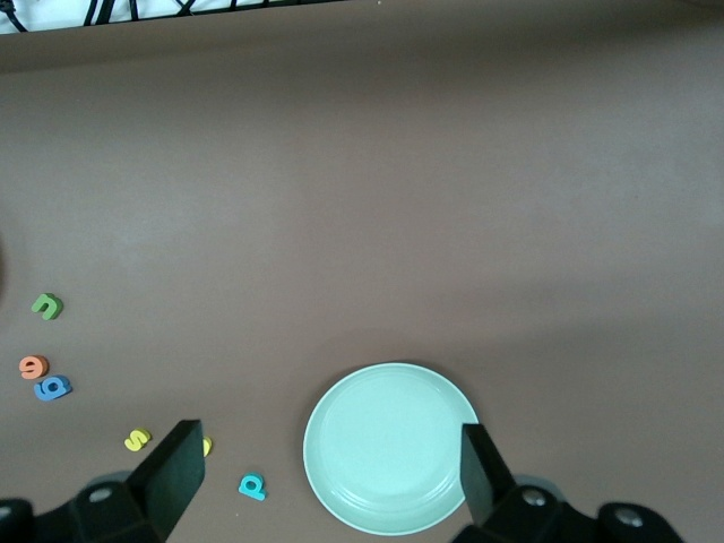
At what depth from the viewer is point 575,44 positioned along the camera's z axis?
48.0cm

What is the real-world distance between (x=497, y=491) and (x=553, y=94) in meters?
0.482

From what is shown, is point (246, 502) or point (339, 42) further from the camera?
point (246, 502)

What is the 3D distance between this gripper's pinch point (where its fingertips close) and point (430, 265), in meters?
0.346

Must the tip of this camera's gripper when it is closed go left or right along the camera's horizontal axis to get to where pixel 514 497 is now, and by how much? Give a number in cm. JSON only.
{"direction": "right", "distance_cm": 4.7}

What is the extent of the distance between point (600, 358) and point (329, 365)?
31.2cm

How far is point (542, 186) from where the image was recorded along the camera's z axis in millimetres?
488

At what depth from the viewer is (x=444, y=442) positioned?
0.502 m

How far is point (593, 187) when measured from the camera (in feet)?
1.606

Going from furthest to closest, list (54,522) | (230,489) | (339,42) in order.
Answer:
1. (230,489)
2. (339,42)
3. (54,522)

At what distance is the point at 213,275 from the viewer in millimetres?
488

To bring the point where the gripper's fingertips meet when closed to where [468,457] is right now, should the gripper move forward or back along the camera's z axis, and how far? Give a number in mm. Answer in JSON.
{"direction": "back", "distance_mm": 27}

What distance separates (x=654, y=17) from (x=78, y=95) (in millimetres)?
639

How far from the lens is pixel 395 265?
491mm

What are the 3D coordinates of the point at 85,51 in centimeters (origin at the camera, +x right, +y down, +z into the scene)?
(-30.4, -24.1, 47.1)

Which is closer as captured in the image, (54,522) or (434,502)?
(54,522)

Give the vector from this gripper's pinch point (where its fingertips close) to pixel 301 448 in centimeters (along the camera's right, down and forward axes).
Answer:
(-6.2, 14.3, 34.0)

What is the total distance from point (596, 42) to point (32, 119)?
627 millimetres

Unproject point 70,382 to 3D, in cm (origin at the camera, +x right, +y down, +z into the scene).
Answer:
(-33.5, 12.5, 49.4)

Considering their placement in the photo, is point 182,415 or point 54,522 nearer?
point 54,522

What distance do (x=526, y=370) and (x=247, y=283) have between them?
1.093ft

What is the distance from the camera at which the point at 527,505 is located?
0.331ft

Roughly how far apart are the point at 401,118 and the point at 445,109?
0.163 ft

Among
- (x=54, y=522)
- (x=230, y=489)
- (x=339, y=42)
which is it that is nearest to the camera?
(x=54, y=522)

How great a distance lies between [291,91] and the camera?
47.7cm

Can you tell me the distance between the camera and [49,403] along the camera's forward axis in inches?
19.50

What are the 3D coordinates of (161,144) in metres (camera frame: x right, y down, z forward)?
(-0.224, -0.142, 0.478)
